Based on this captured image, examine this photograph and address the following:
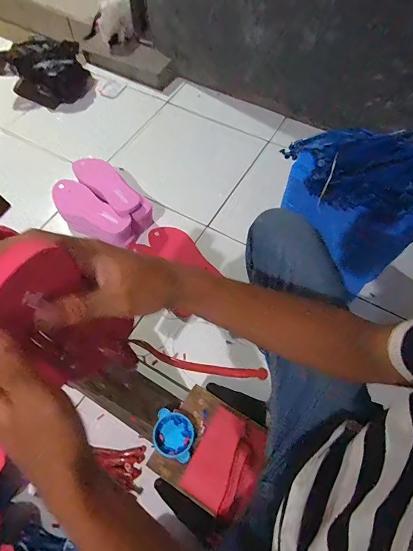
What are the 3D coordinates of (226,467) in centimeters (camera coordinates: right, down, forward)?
(3.5, 33.2, 59.2)

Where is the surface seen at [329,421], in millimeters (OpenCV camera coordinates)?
(163, 192, 450)

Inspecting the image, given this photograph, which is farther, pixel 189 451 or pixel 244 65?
pixel 244 65

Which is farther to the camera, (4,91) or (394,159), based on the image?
(4,91)

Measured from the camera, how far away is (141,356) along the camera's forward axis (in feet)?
2.509

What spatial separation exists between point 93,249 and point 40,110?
3.849ft

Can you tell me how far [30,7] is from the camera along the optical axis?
149.1 cm

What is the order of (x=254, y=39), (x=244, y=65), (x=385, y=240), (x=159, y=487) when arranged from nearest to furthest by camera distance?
(x=159, y=487), (x=385, y=240), (x=254, y=39), (x=244, y=65)

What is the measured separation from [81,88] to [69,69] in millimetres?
61

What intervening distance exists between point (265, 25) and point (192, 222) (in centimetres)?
53.4

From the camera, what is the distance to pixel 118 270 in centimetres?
26.4

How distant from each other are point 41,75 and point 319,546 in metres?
1.370

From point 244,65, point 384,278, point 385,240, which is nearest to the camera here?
point 385,240

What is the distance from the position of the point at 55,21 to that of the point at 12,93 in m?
0.628

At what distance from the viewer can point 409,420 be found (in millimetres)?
290

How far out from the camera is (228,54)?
1061 mm

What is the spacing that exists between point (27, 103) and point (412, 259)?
1299 millimetres

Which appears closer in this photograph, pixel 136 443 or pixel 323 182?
pixel 323 182

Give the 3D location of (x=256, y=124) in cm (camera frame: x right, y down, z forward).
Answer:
(16.7, -50.3, 113.8)

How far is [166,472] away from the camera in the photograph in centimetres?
59.0

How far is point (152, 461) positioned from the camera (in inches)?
23.50

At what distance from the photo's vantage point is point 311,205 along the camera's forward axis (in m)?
0.674

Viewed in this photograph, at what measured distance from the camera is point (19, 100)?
115.9 cm
